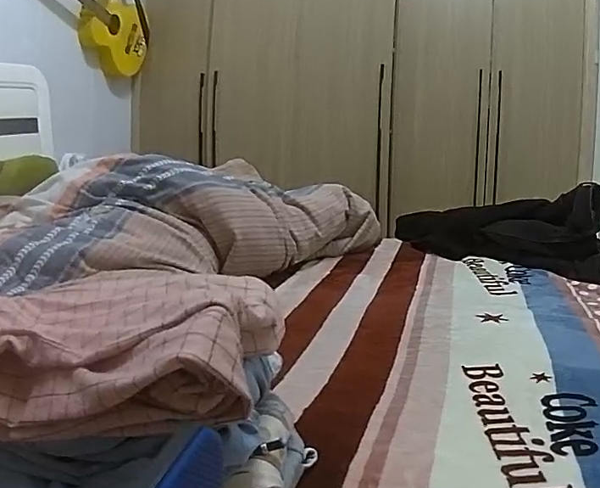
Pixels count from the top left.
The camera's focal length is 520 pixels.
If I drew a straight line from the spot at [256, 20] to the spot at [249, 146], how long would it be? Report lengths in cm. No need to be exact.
Approx. 58cm.

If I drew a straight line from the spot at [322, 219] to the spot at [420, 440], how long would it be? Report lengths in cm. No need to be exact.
Approx. 79cm.

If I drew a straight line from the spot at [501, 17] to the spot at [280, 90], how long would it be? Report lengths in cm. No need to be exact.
Approx. 101cm.

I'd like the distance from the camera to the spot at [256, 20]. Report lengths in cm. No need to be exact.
Approx. 223cm.

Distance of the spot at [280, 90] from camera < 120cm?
No.

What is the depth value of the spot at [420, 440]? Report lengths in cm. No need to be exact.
Approx. 48cm.

